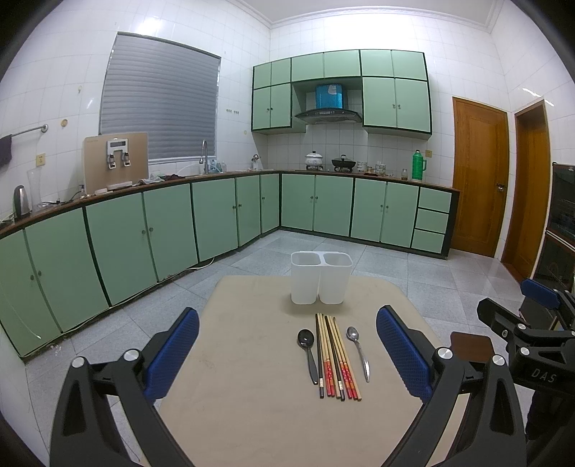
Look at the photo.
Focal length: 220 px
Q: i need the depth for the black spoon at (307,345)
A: about 41.9 cm
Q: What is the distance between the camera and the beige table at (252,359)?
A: about 38.7 cm
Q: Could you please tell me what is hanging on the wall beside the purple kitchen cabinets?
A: The kitchen cabinets are actually green rather than purple, and a green bottle-like object is on the wall beside them.
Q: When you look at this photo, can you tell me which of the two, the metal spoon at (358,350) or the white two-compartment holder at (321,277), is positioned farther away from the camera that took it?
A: the white two-compartment holder
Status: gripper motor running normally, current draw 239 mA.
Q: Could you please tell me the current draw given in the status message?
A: 239 mA
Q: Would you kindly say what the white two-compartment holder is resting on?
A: The white two-compartment holder is on the far end of the beige table.
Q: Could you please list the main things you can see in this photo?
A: Table, spoons, sticks, white holder, cabinets, doors, gripper
